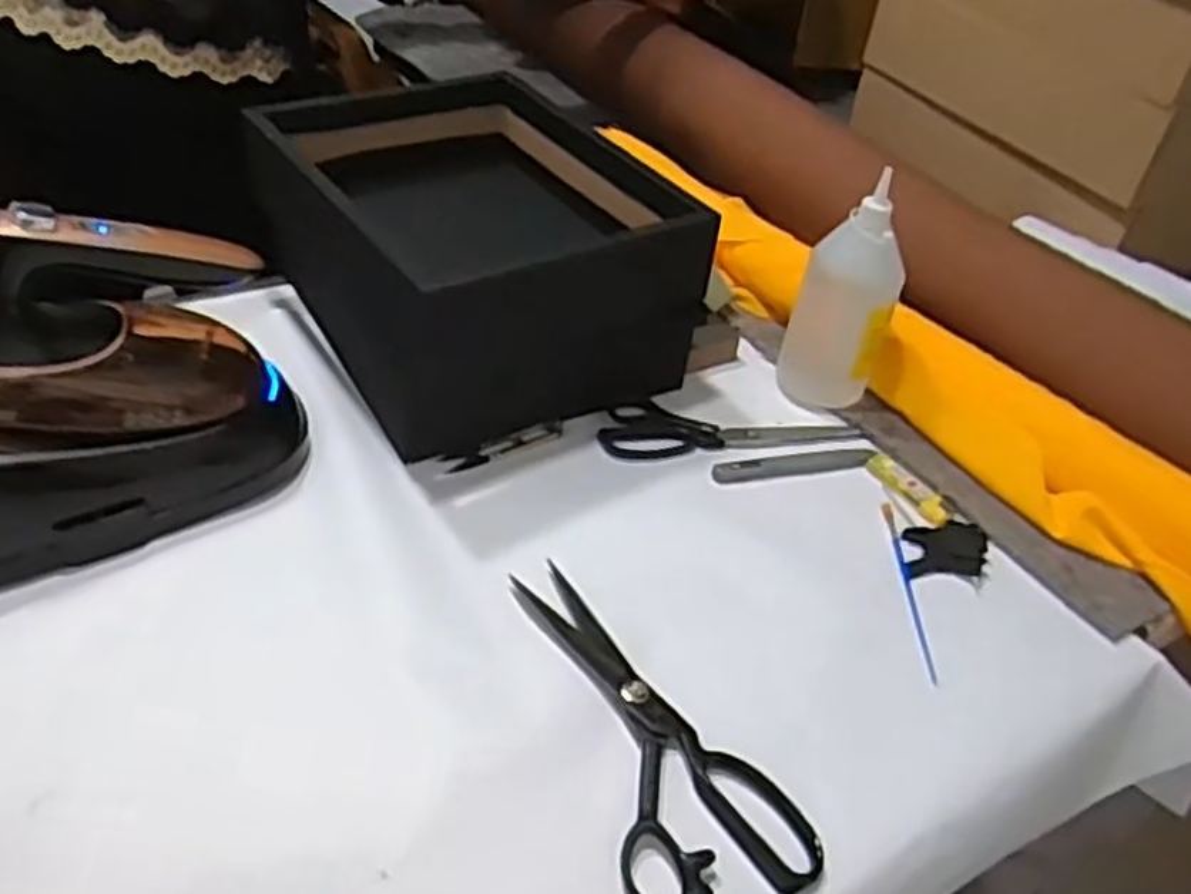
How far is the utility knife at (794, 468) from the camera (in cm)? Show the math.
Edge pixels: (711, 475), (875, 455)
Actual size across the view ≈ 12.9 cm
Size in the image = √((875 − 711)² + (475 − 455)²) = 165 px
Focal length ≈ 1020 px
Distance from the camera = focal length × actual size ÷ size in the image = 1020 × 12.9 ÷ 165 = 79.7 cm
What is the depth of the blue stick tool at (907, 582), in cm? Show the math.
Edge pixels: (885, 502), (933, 685)
Actual size across the view ≈ 13.2 cm
Size in the image = √((933 − 885)² + (685 − 502)²) = 189 px
Distance from the camera = focal length × actual size ÷ size in the image = 1020 × 13.2 ÷ 189 = 71.2 cm
